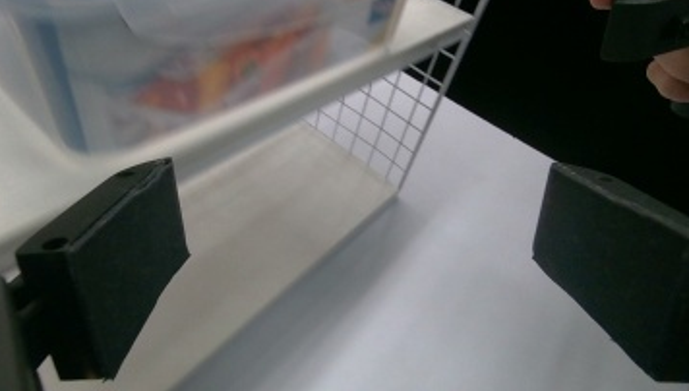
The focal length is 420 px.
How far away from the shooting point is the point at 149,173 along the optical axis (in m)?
0.09

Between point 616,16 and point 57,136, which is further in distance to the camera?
point 616,16

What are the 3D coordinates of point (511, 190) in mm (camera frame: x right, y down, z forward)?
(196, -6, 498)

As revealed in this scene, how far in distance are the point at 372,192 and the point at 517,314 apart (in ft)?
0.57

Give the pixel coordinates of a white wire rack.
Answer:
[386, 105]

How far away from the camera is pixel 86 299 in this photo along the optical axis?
0.07 meters

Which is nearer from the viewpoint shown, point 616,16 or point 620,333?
point 620,333

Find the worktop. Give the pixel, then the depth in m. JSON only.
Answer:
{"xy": [463, 330], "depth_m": 0.359}

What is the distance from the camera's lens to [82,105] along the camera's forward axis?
0.12m

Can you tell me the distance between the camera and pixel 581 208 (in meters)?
0.09

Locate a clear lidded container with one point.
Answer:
[182,47]

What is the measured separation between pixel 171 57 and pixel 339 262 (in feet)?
0.90

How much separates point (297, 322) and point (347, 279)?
0.199 ft

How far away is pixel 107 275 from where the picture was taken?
0.07 meters

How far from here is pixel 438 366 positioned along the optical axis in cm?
33.2

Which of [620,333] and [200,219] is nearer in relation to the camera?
[620,333]

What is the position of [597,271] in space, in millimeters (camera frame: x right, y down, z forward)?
(50, 15, 85)

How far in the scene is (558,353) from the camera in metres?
0.36

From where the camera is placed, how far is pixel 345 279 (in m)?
0.37
